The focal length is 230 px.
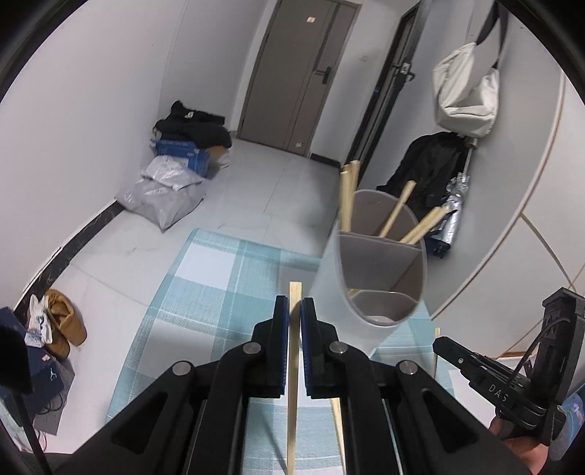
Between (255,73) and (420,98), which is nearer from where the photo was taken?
(420,98)

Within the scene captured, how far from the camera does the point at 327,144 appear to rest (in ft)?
7.683

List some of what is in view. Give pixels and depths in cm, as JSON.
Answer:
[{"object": "grey divided holder", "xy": [380, 263], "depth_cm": 22.9}, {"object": "checked table", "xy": [205, 277], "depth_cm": 29.5}]

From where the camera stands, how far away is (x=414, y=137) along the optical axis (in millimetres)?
786

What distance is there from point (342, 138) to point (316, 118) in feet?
1.200

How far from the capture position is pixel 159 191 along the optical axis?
0.944 meters

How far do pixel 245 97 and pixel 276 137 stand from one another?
0.600 meters

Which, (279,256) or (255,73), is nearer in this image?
(279,256)

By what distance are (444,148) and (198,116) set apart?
1232 millimetres

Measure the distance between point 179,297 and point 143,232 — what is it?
84.1cm

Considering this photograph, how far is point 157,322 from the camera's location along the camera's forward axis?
219 millimetres

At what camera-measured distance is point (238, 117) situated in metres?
2.210

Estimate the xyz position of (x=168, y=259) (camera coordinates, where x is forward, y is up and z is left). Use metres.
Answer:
(0.821, -0.043, 0.502)

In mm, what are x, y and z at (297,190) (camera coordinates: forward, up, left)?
(1657, 439, -42)

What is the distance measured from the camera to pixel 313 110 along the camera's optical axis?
2.109m

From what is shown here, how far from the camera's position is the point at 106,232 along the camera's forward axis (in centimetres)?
79.2

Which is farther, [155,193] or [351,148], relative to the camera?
[351,148]

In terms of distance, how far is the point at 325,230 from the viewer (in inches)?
52.55
